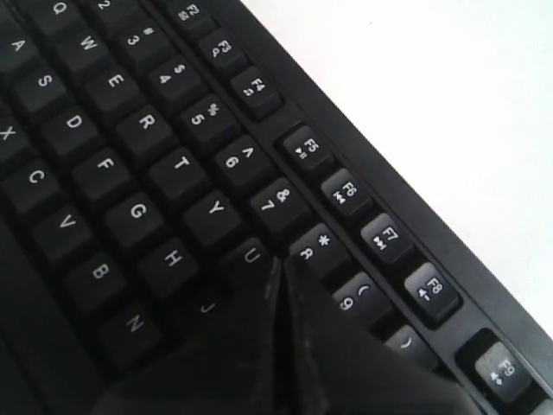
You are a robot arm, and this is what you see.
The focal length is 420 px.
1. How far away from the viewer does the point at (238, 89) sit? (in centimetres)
14.3 centimetres.
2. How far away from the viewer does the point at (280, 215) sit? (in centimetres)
13.0 centimetres.
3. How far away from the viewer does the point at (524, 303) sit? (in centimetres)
14.5 centimetres.
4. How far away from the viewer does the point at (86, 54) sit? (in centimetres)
14.6 centimetres.
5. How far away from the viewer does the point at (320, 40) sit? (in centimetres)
17.7 centimetres.
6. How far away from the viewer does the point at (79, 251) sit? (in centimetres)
12.7 centimetres.
